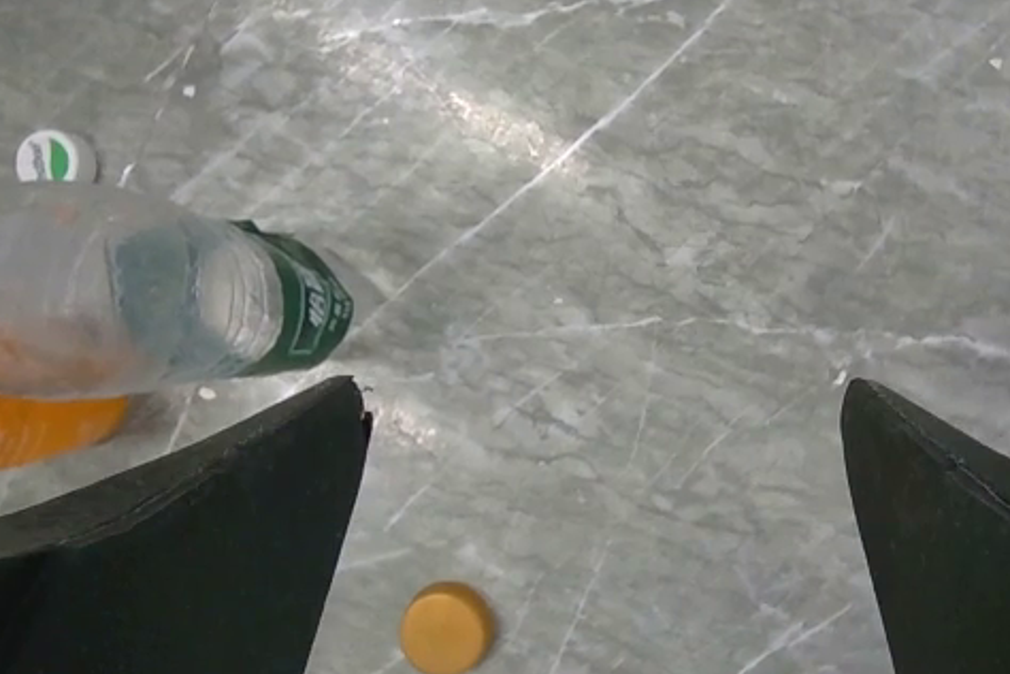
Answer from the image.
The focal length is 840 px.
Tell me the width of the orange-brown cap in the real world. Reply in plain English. roughly 42 millimetres
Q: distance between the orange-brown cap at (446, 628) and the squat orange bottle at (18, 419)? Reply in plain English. Around 193 millimetres, point to point.
